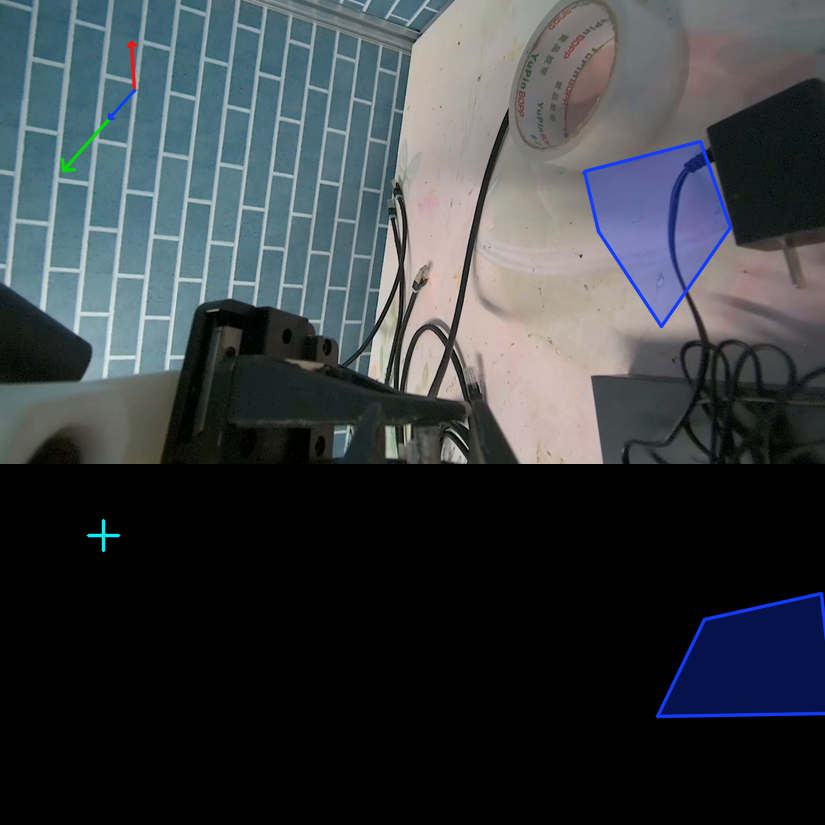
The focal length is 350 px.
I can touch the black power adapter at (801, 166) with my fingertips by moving 132 mm to the right, 50 mm up and 52 mm forward.
